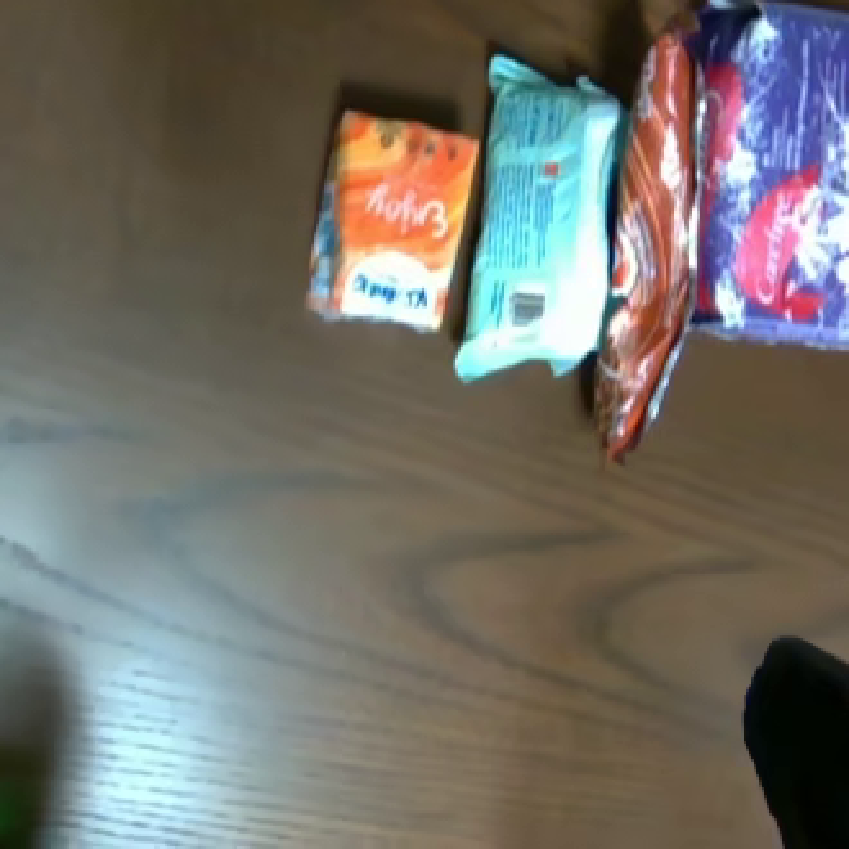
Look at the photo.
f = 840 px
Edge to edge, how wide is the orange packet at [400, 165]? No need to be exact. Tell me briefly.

The orange packet at [400, 165]: about 5 centimetres.

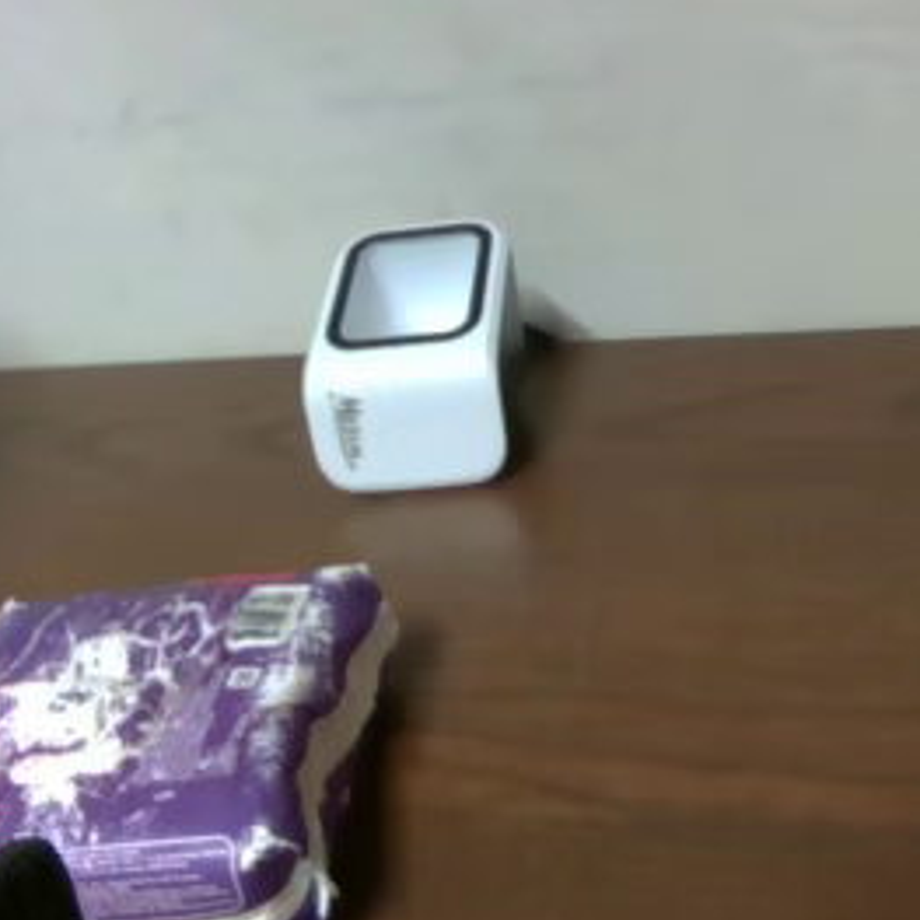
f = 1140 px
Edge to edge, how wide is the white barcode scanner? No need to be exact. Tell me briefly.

The white barcode scanner: about 9 centimetres.

